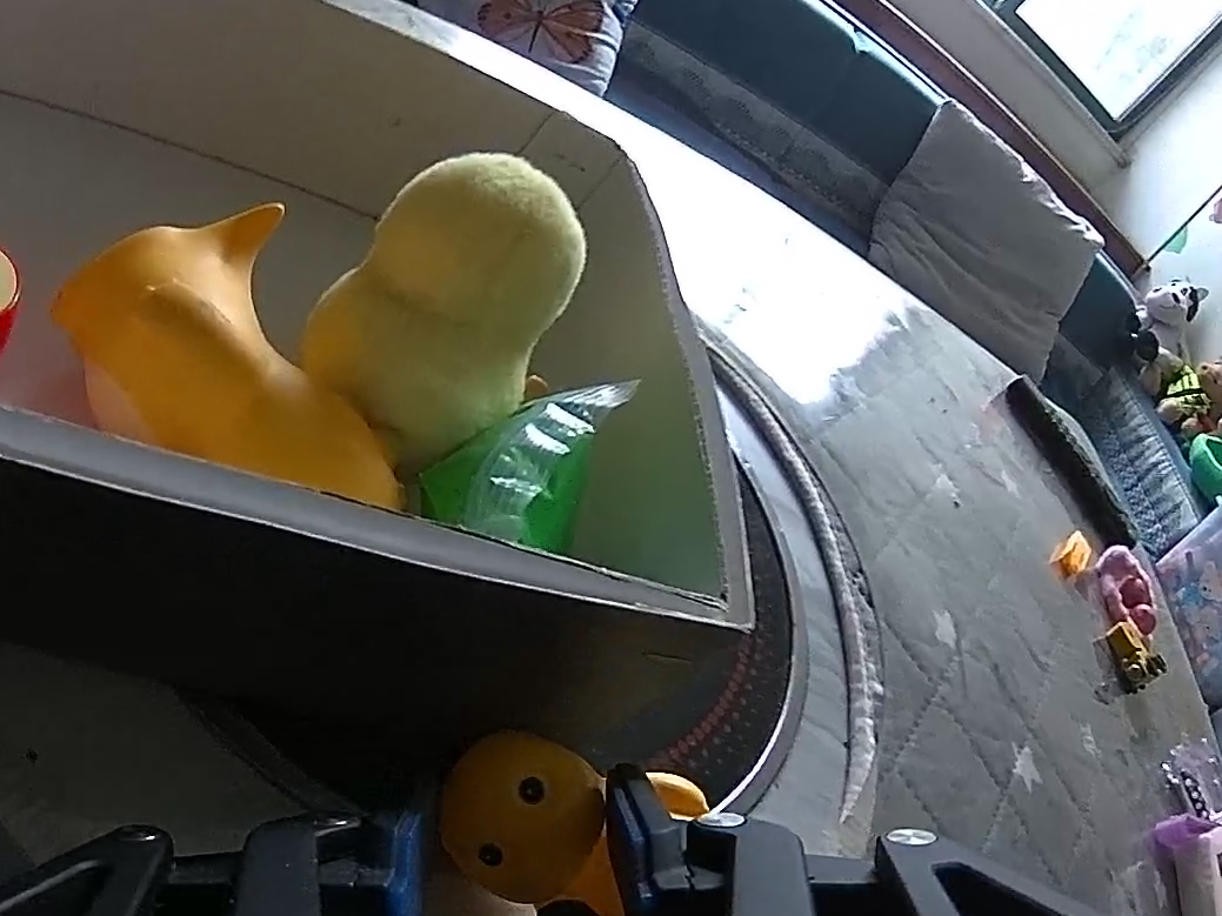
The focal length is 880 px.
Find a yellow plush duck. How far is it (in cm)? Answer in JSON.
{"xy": [447, 311], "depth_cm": 17.5}
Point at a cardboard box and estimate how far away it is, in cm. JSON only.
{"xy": [188, 569], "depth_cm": 12.6}
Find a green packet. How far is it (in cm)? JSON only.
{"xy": [518, 473], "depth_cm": 16.0}
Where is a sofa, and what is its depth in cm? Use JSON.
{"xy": [872, 122], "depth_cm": 158.0}
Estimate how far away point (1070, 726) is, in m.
0.357
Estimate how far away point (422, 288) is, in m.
0.175
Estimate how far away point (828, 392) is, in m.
0.392
